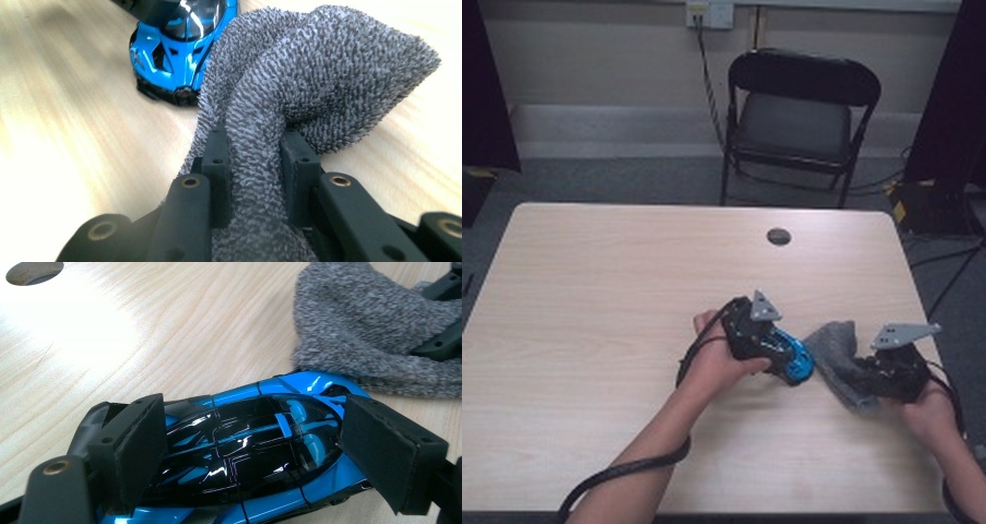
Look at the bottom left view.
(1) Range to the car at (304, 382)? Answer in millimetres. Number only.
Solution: 120
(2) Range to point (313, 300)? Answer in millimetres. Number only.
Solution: 143
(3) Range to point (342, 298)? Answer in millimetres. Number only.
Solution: 140
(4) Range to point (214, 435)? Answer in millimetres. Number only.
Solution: 92
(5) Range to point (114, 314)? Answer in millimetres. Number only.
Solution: 190
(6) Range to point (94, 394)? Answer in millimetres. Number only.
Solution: 150
